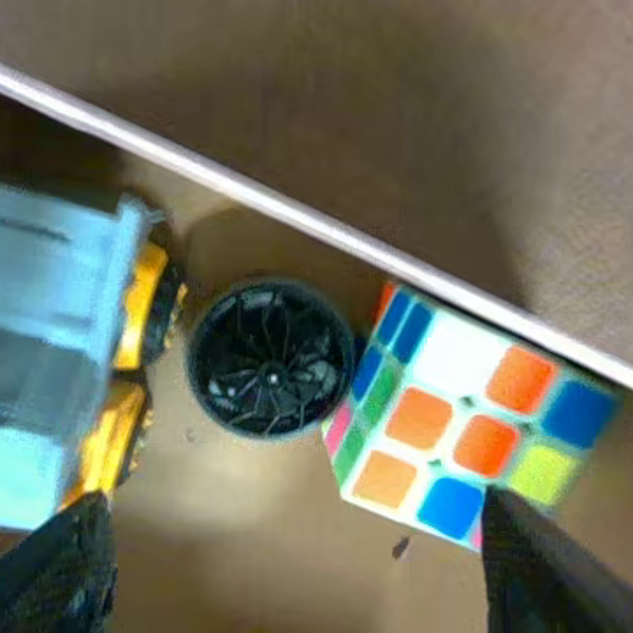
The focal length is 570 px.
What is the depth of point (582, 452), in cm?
15.0
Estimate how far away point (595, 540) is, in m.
0.147
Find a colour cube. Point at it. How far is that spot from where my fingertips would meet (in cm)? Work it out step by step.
Where the fingertips would meet: at (280, 524), depth: about 9.5 cm
Colour cube: at (472, 414), depth: about 14.8 cm
Ahead = object depth - fingertip depth = 14.8 - 9.5 = 5.3 cm
Right of the fingertips: about 5.0 cm
Down from the fingertips: about -0.9 cm
Straight-line distance = sqrt(ahead^2 + right^2 + down^2) = sqrt(5.3^2 + 5.0^2 + (-0.9)^2) = 7.3 cm
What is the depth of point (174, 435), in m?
0.203
